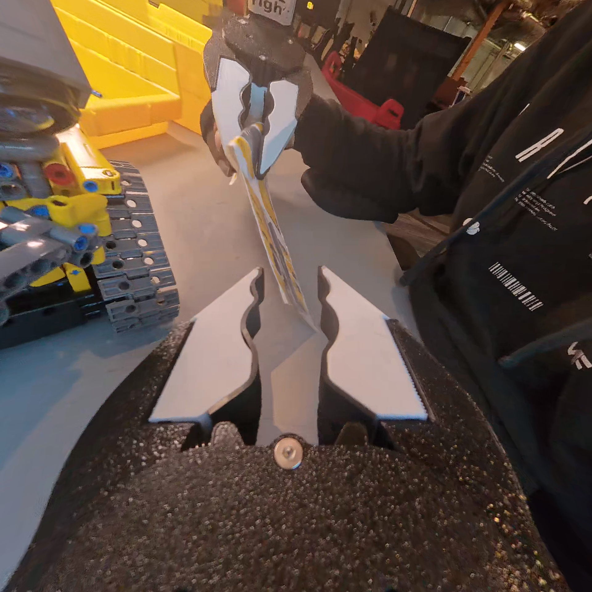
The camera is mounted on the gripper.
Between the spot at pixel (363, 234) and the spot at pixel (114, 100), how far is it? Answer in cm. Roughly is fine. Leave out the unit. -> 34
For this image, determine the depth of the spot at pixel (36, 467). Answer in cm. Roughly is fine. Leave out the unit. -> 12
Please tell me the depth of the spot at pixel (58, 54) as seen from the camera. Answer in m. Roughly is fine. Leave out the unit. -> 0.07
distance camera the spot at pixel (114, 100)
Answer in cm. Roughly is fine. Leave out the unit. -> 27
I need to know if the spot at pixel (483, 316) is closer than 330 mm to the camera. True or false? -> True
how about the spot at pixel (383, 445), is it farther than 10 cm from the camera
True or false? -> False
